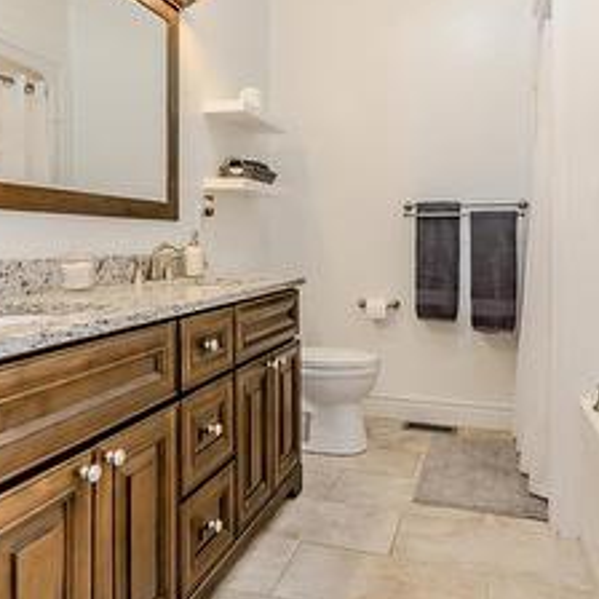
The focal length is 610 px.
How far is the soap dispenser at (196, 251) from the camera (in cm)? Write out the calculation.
Edges: (194, 230), (198, 277)
Real size ~ 18.4 cm
Apparent size = sqrt((198 - 194)**2 + (277 - 230)**2) = 47 px
Distance = focal length * real size / apparent size = 610 * 18.4 / 47 = 238.8 cm
